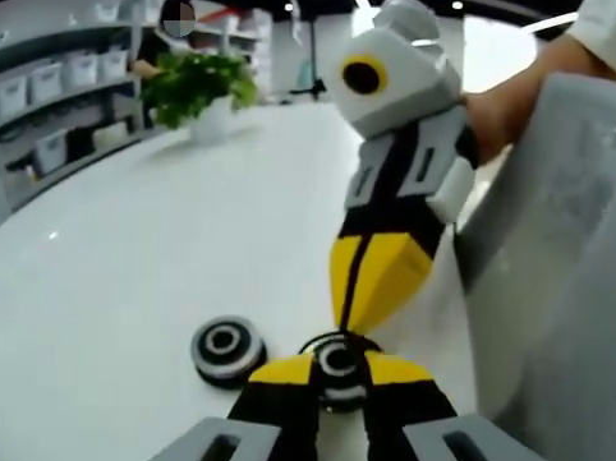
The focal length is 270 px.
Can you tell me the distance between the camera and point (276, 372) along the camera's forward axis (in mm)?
91

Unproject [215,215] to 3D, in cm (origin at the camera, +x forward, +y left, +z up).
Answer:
(31.6, 11.3, 1.8)

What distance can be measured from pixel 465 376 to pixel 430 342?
32mm

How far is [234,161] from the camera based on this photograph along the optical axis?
520 millimetres

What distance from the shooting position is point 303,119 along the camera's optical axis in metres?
0.957

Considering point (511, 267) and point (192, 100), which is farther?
point (192, 100)

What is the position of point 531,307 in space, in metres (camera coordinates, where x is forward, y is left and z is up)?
(0.127, -0.143, -0.051)

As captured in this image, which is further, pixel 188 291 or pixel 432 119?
pixel 188 291

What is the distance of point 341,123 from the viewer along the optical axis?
2.743 feet

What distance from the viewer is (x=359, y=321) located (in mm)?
110

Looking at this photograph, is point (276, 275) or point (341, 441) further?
point (276, 275)

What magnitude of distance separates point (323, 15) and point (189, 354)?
18.254ft

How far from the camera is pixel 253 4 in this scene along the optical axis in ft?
10.614

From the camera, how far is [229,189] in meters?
0.384

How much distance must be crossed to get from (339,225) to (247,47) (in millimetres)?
4130

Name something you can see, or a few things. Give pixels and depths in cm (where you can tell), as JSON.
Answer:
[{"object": "green plant", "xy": [197, 81], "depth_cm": 60.5}, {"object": "thin black rubber ring", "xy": [326, 341]}]

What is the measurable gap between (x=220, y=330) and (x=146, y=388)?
68 mm

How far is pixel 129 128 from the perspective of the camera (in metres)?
2.193
